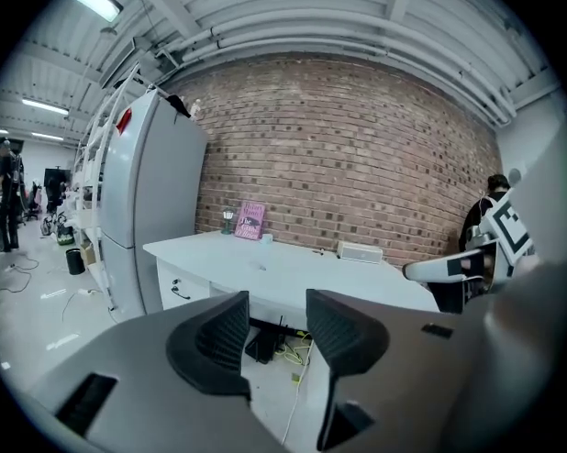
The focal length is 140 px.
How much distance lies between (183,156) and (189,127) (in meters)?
0.205

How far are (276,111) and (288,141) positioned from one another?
291 millimetres

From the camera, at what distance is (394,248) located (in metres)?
0.833

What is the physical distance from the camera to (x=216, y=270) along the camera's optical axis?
421 millimetres

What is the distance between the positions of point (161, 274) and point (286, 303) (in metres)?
0.588

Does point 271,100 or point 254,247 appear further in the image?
point 271,100

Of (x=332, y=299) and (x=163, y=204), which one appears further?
(x=163, y=204)

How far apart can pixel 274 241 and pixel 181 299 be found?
24.81 inches

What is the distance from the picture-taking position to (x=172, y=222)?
75.3 centimetres

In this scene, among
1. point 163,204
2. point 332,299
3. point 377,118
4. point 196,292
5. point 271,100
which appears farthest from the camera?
point 271,100

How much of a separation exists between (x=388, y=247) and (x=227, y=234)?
3.727ft

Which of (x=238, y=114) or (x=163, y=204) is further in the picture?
(x=238, y=114)

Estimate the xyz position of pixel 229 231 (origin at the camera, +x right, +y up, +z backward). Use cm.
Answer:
(-37.9, -3.6, -93.9)

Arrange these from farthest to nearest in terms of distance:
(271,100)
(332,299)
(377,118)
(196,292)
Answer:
(271,100) → (377,118) → (196,292) → (332,299)

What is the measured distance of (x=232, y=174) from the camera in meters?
0.957

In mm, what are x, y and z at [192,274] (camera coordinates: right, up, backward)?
(-281, -150, -369)

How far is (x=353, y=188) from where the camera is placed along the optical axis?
0.846 meters

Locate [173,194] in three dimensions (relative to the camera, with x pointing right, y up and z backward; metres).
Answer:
(-0.687, 0.199, -0.720)

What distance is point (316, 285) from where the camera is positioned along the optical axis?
1.401 ft

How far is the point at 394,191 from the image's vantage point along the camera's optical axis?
803 mm

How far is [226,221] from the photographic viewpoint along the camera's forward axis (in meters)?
0.926

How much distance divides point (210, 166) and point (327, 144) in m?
0.896

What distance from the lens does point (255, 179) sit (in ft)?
3.069
